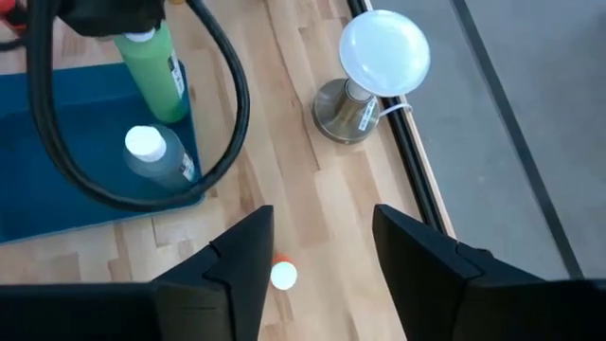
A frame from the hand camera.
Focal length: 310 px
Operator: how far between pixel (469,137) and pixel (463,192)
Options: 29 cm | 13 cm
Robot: 29 cm
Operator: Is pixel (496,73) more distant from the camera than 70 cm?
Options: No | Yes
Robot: Yes
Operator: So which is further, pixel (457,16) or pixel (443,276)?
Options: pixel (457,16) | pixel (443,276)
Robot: pixel (457,16)
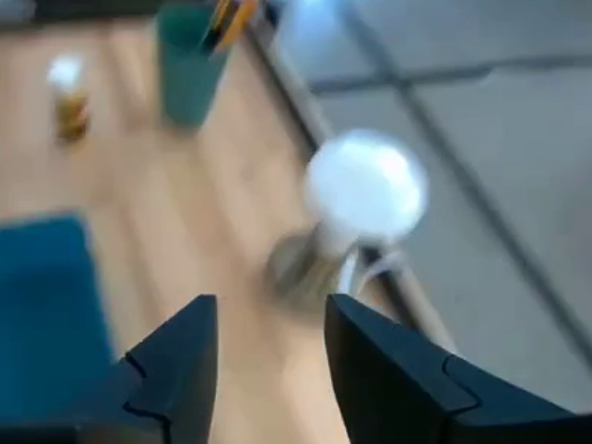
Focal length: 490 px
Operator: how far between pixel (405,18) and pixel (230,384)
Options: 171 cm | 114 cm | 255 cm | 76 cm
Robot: 255 cm
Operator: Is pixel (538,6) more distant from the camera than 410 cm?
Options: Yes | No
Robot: No
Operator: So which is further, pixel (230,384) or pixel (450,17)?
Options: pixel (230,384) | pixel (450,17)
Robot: pixel (450,17)
